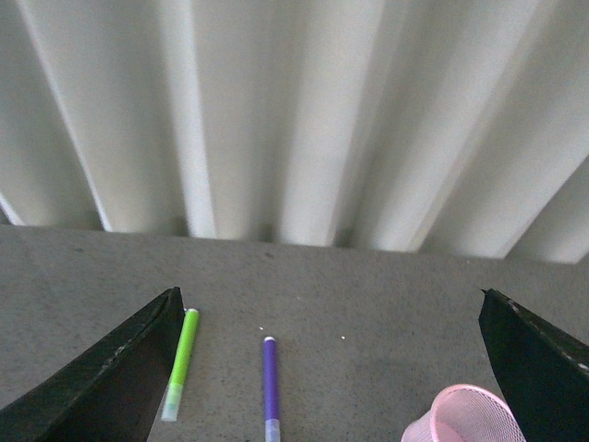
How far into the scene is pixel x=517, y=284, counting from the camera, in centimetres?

The camera is 57.9 centimetres from pixel x=517, y=284.

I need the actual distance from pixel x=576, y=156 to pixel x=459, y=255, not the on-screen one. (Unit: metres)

About 0.217 metres.

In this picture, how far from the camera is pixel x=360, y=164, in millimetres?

It's about 499 millimetres away.

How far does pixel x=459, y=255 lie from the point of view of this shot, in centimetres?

Roughly 60.9 centimetres from the viewpoint.

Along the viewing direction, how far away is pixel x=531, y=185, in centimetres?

51.2 centimetres from the camera.

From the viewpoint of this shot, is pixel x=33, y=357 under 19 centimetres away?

no

